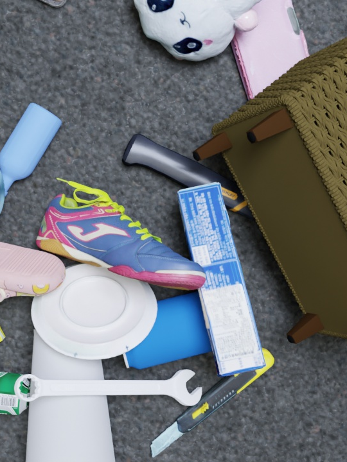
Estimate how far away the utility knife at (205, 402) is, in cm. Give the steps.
Edges: (151, 446), (271, 354)
Actual size parallel to the image plane ≈ 20.6 cm
Size in pixels = sqrt((271 - 151)^2 + (446 - 354)^2) = 151 px
Focal length ≈ 590 px
Distance from the camera = focal length * actual size / size in pixels = 590 * 20.6 / 151 = 80.5 cm
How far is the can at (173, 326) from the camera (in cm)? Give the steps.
Edges: (124, 356), (208, 335)
Actual size parallel to the image plane ≈ 11.2 cm
Size in pixels = sqrt((208 - 124)^2 + (356 - 335)^2) = 87 px
Distance from the camera = focal length * actual size / size in pixels = 590 * 11.2 / 87 = 76.0 cm
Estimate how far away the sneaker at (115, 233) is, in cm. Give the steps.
Edges: (41, 222), (205, 275)
Actual size parallel to the image plane ≈ 20.6 cm
Size in pixels = sqrt((205 - 41)^2 + (275 - 222)^2) = 172 px
Distance from the camera = focal length * actual size / size in pixels = 590 * 20.6 / 172 = 70.7 cm
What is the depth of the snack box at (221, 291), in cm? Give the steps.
Edges: (195, 186), (242, 372)
Actual size parallel to the image plane ≈ 23.1 cm
Size in pixels = sqrt((242 - 195)^2 + (372 - 186)^2) = 192 px
Distance from the camera = focal length * actual size / size in pixels = 590 * 23.1 / 192 = 71.0 cm
